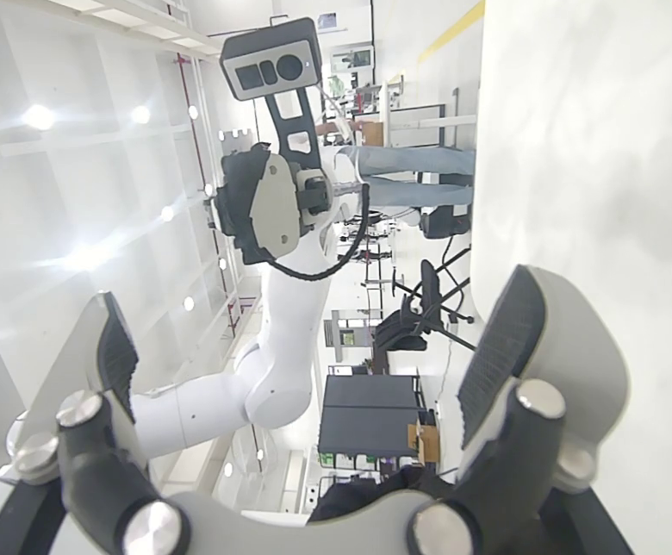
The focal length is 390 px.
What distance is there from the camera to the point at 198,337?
6.639 meters

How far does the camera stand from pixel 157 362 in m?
5.750

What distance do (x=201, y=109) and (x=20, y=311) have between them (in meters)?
4.596

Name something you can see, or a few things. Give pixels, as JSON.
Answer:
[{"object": "looped black cable", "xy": [313, 277]}]

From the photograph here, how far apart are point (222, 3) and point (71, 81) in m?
2.936

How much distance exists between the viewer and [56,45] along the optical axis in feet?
14.219

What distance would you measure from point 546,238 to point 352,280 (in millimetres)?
5216

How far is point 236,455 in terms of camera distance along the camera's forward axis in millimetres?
5785

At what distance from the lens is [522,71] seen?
0.359 metres

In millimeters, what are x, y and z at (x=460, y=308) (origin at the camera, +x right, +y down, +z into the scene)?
(1045, 252, 3410)

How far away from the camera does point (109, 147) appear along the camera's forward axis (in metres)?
4.986

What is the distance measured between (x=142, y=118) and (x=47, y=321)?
10.686 ft

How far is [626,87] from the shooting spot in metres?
0.226

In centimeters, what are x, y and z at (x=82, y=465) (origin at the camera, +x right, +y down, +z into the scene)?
(-4.6, 3.4, 6.7)

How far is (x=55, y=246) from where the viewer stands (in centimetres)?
427.6

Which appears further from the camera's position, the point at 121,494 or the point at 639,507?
the point at 639,507

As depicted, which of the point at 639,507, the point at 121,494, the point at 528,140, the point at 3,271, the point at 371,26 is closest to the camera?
the point at 121,494

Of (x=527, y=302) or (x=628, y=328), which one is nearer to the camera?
(x=527, y=302)
